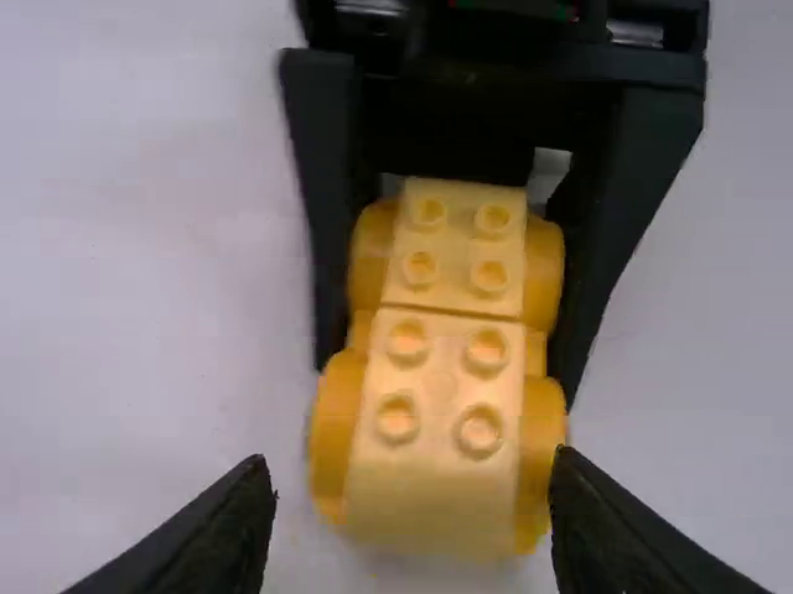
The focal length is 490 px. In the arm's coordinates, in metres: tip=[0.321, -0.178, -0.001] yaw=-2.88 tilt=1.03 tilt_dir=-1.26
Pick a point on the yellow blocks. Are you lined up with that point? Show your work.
Yellow blocks: pixel (439, 433)
Going straight down, the gripper lands at: (412, 486)
Gap right in the picture ≈ 0.006 m
Gap up in the picture ≈ 0.010 m
Picture right, in the arm's axes = (cos(yaw), sin(yaw)) = (cos(-2.88), sin(-2.88)) = (-0.966, -0.259)
Picture up, in the arm's axes = (-sin(yaw), cos(yaw)) = (0.259, -0.966)
Move = gap right · picture right + gap up · picture up = 0.006 · (-0.966, -0.259) + 0.010 · (0.259, -0.966) = (-0.003, -0.011) m
Goal = tip + move = (0.321, -0.178) + (-0.003, -0.011) = (0.318, -0.189) m
Length of the move = √((-0.003)² + (-0.011)²) = 0.011 m
Lined up (within 0.02 m)? 0.011 < 0.02, so yes
